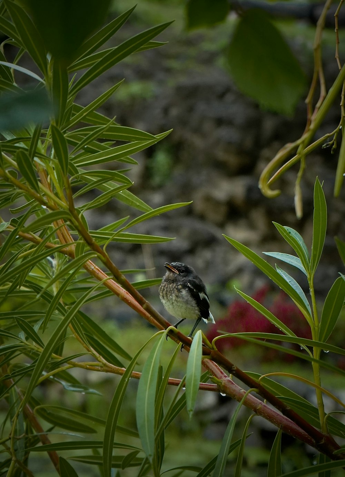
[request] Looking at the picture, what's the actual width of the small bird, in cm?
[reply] 5.0 cm
